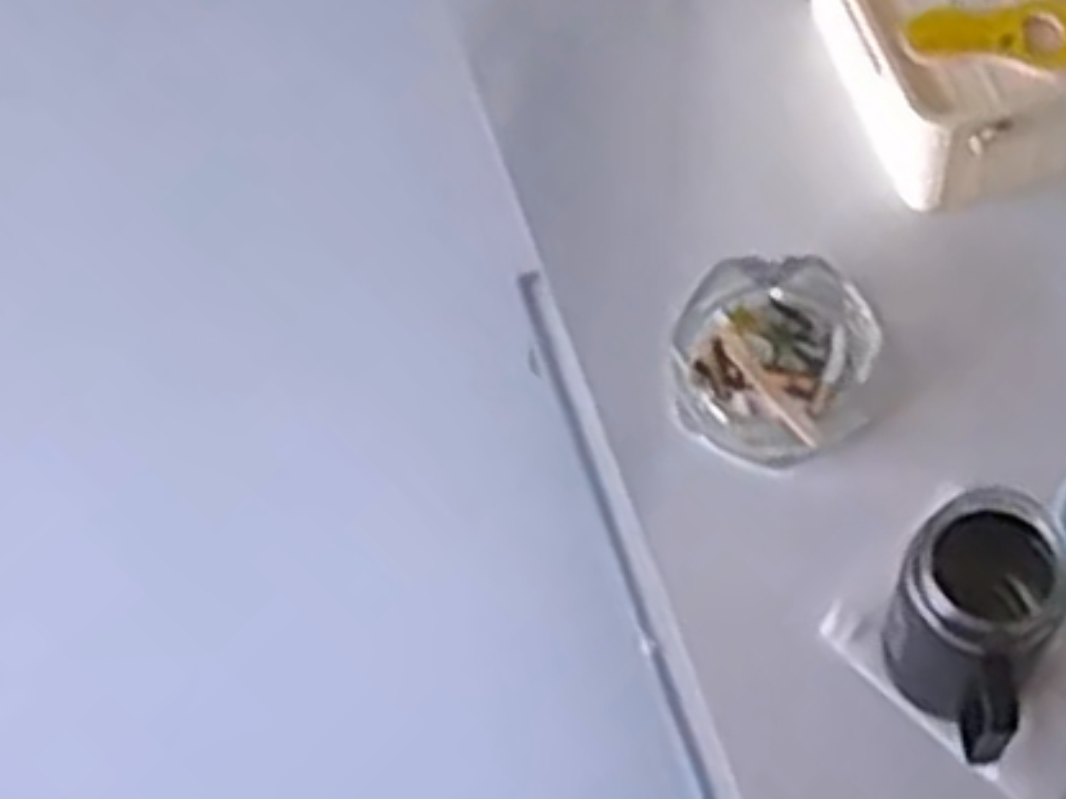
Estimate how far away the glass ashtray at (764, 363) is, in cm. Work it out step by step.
Edges: (669, 346), (883, 346)
Actual size ≈ 11.7 cm
Size in pixels = 883 - 669 = 214 px
Focal length ≈ 1670 px
Depth = focal length · actual size / size in pixels = 1670 · 11.7 / 214 = 91.3 cm
